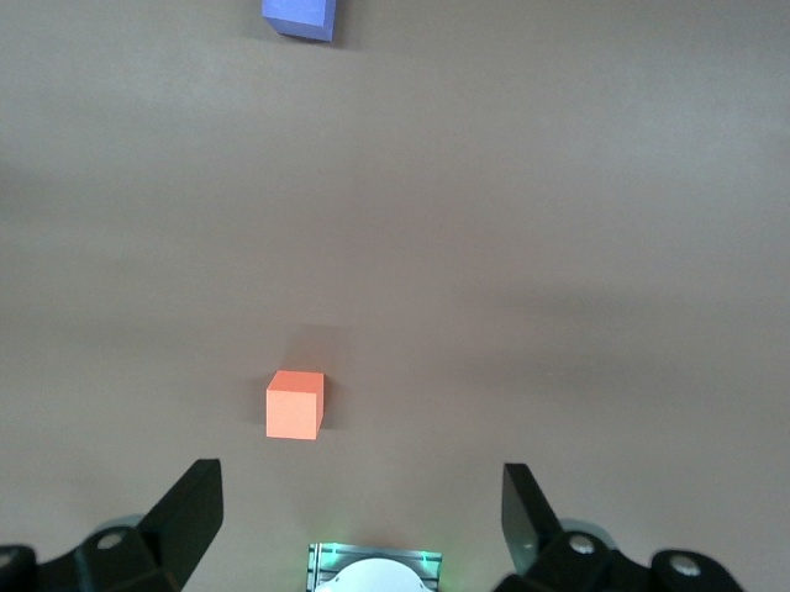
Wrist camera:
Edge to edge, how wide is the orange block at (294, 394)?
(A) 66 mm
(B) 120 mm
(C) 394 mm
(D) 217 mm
(A) 66 mm
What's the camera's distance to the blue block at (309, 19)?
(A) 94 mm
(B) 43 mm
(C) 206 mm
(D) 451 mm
(D) 451 mm
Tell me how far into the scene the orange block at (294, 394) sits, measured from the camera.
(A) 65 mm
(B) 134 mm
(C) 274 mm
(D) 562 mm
(D) 562 mm
